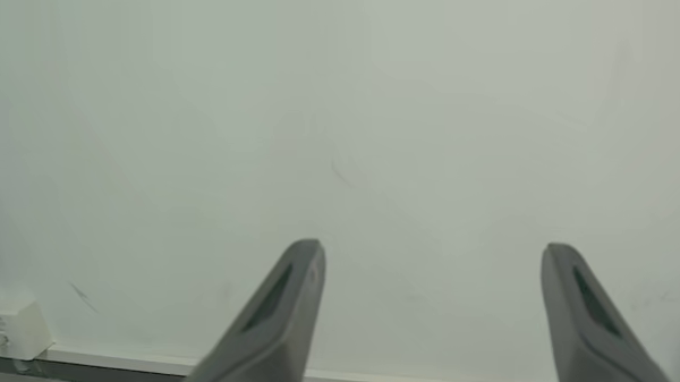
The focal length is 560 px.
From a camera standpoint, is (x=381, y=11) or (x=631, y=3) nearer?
(x=631, y=3)

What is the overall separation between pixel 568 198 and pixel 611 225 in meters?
0.06

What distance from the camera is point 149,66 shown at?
72.7 centimetres

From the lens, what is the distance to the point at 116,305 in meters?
0.91

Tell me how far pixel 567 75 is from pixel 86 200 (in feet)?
2.21

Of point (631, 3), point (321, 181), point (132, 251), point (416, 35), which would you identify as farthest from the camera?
point (132, 251)

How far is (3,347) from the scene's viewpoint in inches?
38.46

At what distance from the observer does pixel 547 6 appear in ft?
1.71

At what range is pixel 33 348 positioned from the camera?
970 millimetres

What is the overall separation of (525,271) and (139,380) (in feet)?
2.17

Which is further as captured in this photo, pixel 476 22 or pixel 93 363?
pixel 93 363

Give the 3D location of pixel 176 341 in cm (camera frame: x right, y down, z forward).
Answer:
(-24.9, 23.4, 89.5)

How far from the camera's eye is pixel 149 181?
79.6 centimetres

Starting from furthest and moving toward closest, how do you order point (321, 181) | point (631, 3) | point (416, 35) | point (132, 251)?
point (132, 251) > point (321, 181) > point (416, 35) > point (631, 3)

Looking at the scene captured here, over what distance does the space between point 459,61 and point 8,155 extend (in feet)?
2.19

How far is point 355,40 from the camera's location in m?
0.61

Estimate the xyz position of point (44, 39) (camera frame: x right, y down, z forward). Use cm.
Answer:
(-36.5, -18.9, 77.4)

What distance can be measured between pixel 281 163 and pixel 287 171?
12 millimetres

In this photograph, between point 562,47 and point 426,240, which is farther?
point 426,240

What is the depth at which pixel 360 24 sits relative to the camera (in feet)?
1.98

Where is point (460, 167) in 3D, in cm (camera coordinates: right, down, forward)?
(13.5, -2.7, 61.6)

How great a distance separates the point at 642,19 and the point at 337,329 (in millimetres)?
535

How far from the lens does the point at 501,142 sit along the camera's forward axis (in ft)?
1.93
